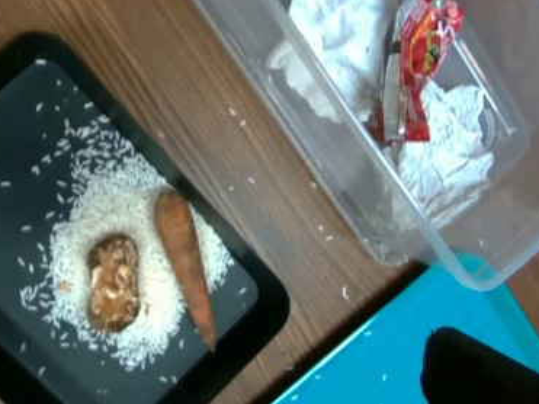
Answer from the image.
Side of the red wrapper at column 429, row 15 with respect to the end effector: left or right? right
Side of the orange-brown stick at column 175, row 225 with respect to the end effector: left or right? left
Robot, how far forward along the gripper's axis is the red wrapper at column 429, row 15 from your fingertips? 31.8 cm
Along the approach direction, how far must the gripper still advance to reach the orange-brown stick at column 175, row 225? 21.0 cm
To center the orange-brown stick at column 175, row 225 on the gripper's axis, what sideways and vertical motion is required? left: 1.8 cm, then down: 10.2 cm
